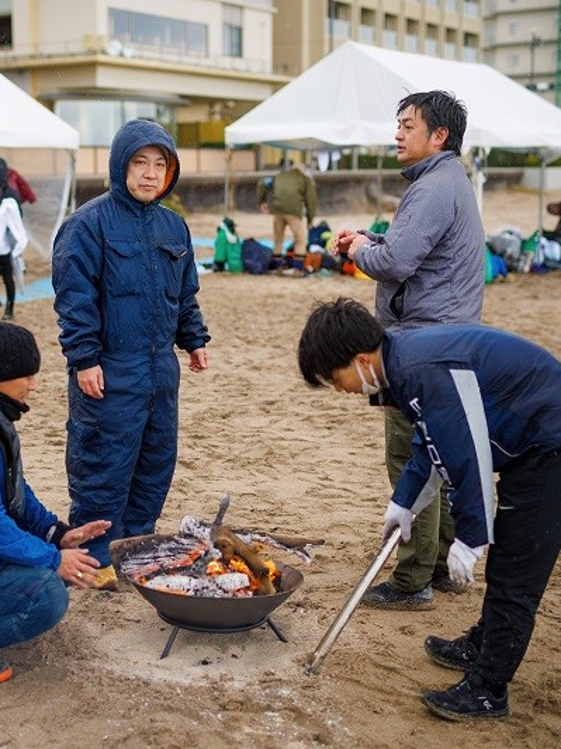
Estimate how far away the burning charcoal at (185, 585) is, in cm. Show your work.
Opposite edges: (146, 582), (225, 595)
Actual size ≈ 30.7 cm
Size in the image = √((225 − 146)² + (595 − 582)²) = 80 px
Focal length ≈ 980 px
Depth = focal length × actual size / size in the image = 980 × 30.7 / 80 = 376.1 cm
